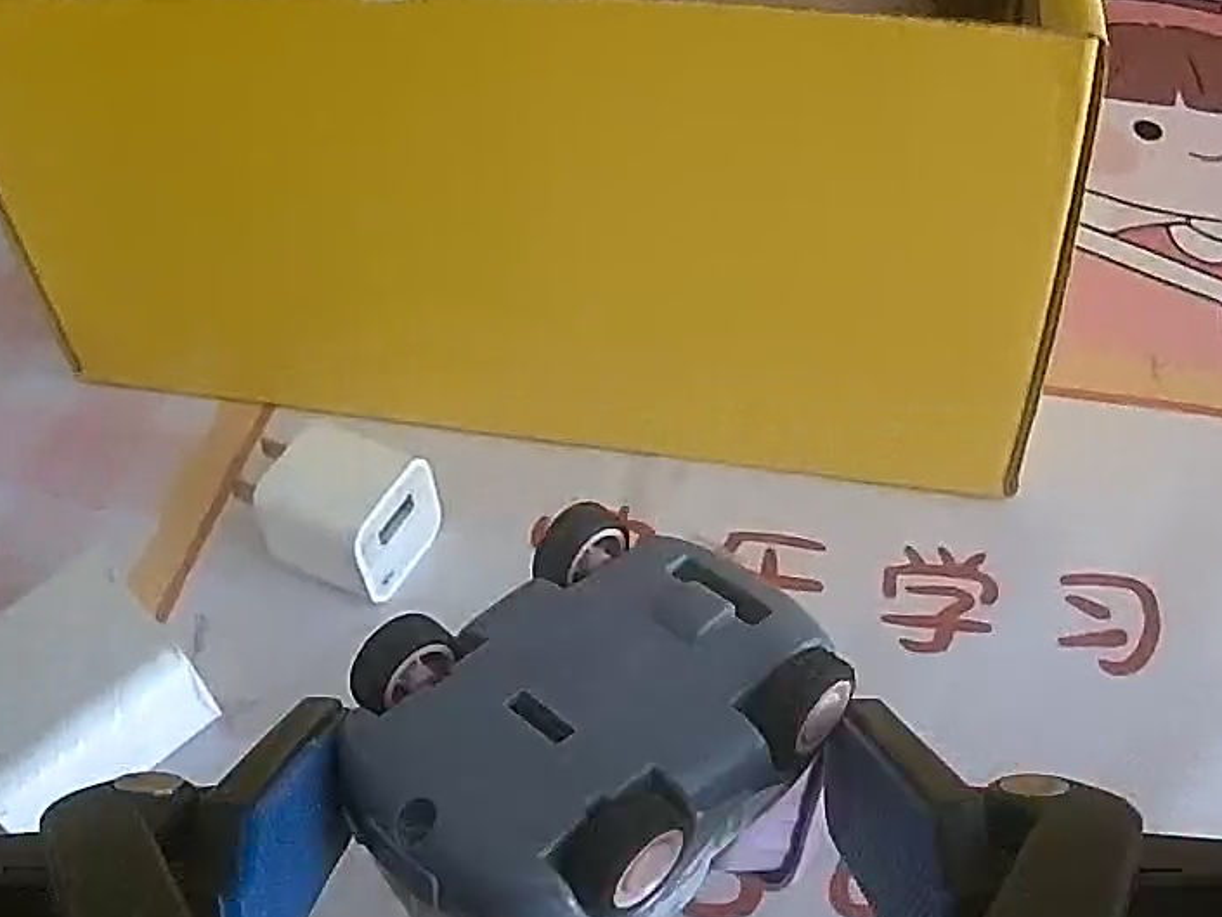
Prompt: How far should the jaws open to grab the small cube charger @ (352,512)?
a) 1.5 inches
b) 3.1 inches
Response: a

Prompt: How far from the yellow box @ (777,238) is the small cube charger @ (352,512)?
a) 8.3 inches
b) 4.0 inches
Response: b

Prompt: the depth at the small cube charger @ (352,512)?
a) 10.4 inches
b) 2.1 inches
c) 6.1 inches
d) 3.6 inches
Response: a

